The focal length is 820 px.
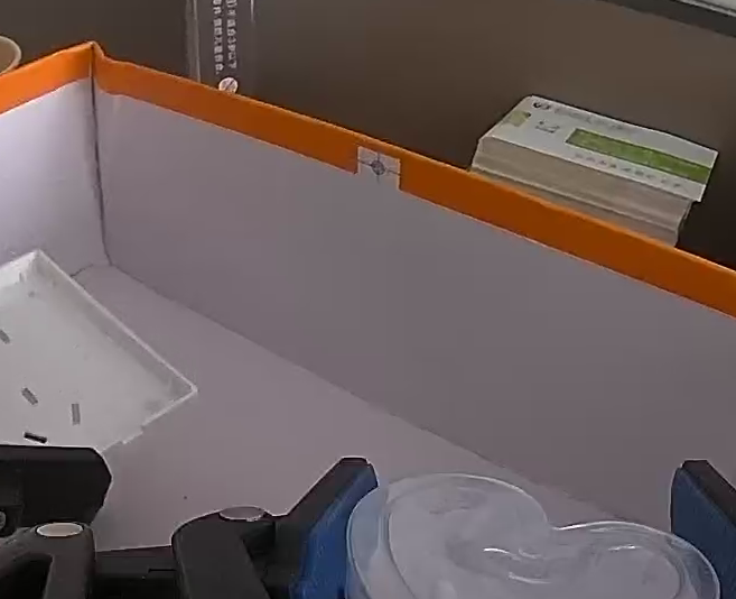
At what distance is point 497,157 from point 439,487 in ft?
0.77

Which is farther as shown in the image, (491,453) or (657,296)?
(491,453)

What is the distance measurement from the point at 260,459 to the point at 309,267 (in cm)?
6.7

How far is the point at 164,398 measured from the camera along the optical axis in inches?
8.43

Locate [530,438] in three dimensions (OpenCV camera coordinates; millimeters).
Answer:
(51, 44, 260)

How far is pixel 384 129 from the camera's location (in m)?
0.42

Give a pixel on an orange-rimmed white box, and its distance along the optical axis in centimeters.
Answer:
[574, 231], 21.6 centimeters

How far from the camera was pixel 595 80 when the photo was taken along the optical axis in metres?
0.35

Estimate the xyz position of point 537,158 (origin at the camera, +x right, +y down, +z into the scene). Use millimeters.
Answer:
(68, -57, 331)

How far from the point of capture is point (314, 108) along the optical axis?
43.2cm

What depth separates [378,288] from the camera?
0.27 m

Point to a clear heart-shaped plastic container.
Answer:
[529, 579]

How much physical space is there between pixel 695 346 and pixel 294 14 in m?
0.28

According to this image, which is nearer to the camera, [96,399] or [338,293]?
[96,399]

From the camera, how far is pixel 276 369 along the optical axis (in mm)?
312

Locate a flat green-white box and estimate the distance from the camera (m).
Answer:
(602, 164), 0.324 m

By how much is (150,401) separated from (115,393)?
11 millimetres

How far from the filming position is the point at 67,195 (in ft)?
1.08

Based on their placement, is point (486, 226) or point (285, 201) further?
point (285, 201)

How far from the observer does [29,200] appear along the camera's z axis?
312 millimetres
